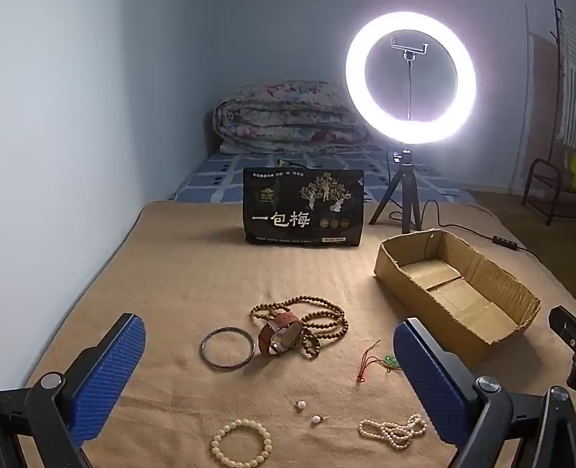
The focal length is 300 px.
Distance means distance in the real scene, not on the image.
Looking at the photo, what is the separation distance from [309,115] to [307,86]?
0.134 meters

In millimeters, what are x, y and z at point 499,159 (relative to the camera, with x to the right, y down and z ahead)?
(1607, -550, 1818)

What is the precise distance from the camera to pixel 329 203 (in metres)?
0.578

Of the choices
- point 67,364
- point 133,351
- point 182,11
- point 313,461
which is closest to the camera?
point 133,351

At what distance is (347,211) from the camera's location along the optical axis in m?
0.577

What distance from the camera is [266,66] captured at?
1.511 metres

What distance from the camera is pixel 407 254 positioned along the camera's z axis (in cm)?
52.1

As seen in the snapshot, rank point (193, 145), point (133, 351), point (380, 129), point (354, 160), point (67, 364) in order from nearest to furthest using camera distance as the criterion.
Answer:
1. point (133, 351)
2. point (67, 364)
3. point (380, 129)
4. point (193, 145)
5. point (354, 160)

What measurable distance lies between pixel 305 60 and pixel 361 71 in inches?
47.98

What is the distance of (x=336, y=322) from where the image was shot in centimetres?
40.1

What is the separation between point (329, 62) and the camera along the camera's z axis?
1499mm

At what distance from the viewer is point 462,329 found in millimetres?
308

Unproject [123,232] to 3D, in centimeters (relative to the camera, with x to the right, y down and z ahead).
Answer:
(-36.7, -0.4, 60.4)

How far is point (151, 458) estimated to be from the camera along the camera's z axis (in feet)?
0.722

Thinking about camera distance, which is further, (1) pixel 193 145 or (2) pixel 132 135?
(1) pixel 193 145

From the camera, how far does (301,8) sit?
1.337 meters

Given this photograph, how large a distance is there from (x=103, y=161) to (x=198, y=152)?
68.0 centimetres

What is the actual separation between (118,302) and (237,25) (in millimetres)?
1601

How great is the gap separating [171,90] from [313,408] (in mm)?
923

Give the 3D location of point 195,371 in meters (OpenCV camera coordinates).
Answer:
(-0.112, 0.169, 0.331)

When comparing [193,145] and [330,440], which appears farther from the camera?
[193,145]

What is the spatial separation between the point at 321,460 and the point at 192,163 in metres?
1.066

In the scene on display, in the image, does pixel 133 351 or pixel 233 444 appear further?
pixel 233 444
